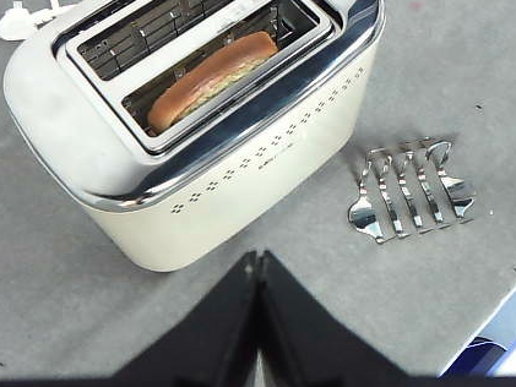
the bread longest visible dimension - 96 mm
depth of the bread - 348 mm
